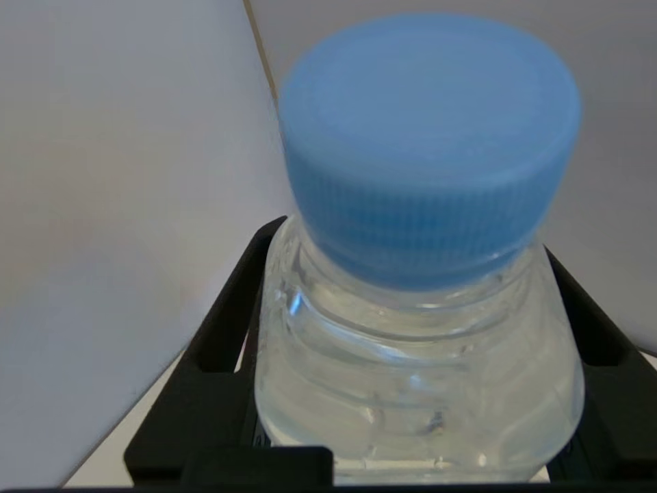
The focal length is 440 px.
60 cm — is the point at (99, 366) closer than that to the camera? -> yes
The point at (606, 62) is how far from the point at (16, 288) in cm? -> 28.2
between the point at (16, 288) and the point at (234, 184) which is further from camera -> point at (234, 184)
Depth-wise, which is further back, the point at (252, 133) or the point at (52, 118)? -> point at (252, 133)
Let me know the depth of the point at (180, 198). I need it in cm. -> 27.4
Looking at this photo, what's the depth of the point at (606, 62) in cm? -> 17.3
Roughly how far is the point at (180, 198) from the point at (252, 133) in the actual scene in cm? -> 6.7
